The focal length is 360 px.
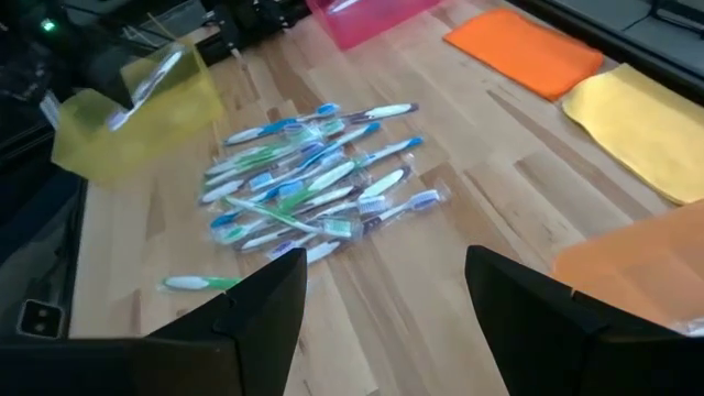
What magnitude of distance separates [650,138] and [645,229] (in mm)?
152

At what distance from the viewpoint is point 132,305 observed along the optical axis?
0.410 meters

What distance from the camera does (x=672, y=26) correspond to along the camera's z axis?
5.140 feet

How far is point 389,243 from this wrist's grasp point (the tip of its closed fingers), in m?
0.259

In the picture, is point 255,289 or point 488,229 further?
point 488,229

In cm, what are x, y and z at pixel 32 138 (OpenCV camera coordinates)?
(-62.6, -11.5, 67.6)

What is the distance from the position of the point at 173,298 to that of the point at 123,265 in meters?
0.107

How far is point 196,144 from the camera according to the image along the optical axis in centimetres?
55.1

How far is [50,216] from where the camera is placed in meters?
1.177

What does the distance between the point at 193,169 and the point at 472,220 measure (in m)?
0.397

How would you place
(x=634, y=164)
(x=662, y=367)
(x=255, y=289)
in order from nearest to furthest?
(x=662, y=367) < (x=255, y=289) < (x=634, y=164)

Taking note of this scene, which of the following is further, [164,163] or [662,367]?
[164,163]

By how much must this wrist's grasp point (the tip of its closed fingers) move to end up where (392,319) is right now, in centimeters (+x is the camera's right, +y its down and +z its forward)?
(2.0, 9.1, 21.2)

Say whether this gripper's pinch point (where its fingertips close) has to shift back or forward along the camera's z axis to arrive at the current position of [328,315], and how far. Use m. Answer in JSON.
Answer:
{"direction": "forward", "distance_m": 0.231}

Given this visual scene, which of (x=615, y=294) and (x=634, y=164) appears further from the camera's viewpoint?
(x=634, y=164)

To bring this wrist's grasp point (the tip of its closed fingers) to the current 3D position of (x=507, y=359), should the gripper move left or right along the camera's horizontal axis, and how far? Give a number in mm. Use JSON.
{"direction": "right", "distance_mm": 25}

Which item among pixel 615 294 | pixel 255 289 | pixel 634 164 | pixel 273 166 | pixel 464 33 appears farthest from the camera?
pixel 464 33

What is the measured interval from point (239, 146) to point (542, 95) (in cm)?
40.8

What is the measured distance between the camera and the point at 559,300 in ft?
0.227

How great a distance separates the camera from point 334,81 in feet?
1.784

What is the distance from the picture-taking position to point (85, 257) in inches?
18.81

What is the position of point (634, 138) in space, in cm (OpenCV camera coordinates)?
(27.6, -6.0, 35.2)

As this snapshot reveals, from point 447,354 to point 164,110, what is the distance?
0.514 m

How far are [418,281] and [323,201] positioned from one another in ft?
0.471

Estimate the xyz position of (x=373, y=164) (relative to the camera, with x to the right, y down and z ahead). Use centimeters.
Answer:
(1.8, -4.1, 43.0)

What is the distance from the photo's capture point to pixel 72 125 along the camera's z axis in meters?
0.579

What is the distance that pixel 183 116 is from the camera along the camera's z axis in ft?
1.813
